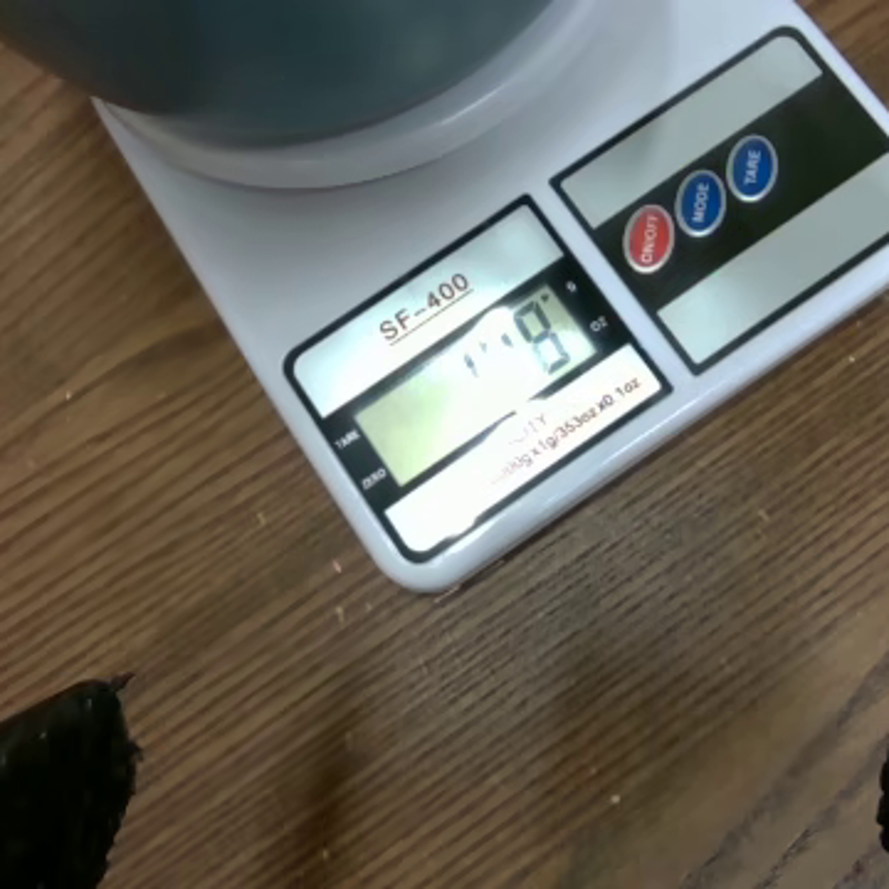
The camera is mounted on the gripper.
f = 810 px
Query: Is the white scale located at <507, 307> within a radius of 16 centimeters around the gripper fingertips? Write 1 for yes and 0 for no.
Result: 1
